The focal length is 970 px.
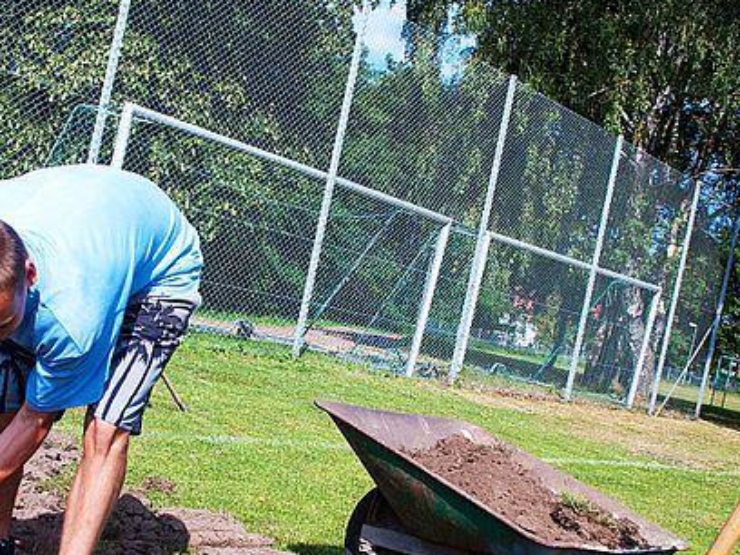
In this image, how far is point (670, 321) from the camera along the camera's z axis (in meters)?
17.3

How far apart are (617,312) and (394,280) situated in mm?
5798

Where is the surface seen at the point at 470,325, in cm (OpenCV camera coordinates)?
(132, 64, 1308)

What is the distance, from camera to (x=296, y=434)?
677 cm

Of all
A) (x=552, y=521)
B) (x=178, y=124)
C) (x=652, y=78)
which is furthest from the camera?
(x=652, y=78)

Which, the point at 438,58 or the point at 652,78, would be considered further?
the point at 652,78

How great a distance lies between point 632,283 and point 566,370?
6.92 feet

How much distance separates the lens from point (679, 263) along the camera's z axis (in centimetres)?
1726

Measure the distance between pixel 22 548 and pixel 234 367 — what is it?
17.7 feet

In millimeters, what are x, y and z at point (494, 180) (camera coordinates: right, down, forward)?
(1581, -1249, 12696)

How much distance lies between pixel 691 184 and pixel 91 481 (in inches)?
644

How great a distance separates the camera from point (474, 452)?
156 inches

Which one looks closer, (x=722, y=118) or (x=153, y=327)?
(x=153, y=327)

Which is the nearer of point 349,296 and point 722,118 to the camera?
point 349,296

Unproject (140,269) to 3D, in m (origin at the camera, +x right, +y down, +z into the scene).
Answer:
(-0.71, -0.03, 2.96)

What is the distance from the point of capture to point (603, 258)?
51.1 ft

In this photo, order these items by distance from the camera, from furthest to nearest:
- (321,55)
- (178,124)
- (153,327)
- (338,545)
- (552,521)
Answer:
(321,55) > (178,124) > (338,545) > (552,521) > (153,327)

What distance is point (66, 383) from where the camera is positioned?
2530mm

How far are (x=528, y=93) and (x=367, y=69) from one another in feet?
10.7

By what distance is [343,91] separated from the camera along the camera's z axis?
10.5 meters

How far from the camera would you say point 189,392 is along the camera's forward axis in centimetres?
707

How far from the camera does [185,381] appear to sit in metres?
7.49

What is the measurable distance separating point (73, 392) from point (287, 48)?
853 cm
